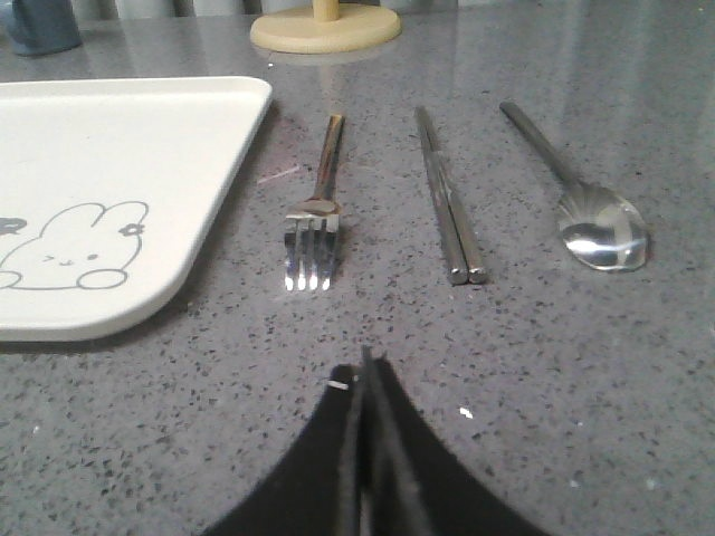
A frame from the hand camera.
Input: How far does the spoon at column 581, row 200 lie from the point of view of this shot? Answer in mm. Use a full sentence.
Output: From the viewpoint of this photo, the spoon at column 581, row 200 is 248 mm away.
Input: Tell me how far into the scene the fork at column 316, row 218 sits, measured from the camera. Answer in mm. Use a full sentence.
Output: In this image, the depth of the fork at column 316, row 218 is roughly 226 mm.
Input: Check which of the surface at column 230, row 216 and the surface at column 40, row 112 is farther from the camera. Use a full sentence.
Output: Of the surface at column 230, row 216 and the surface at column 40, row 112, the camera is farther from the surface at column 40, row 112.
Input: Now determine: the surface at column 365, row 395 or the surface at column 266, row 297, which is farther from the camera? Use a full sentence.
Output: Of the surface at column 365, row 395 and the surface at column 266, row 297, the more distant from the viewpoint is the surface at column 266, row 297.
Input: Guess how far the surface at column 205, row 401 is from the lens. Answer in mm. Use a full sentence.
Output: The picture puts the surface at column 205, row 401 at a depth of 175 mm.
